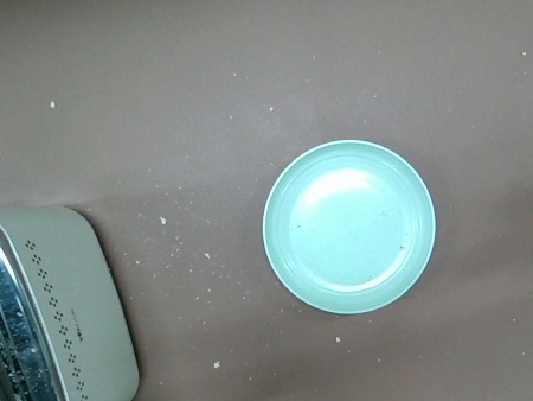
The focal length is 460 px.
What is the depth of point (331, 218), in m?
0.542
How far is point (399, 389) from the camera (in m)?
0.575
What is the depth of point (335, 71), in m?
0.527
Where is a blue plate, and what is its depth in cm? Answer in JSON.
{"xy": [350, 220], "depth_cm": 54.3}
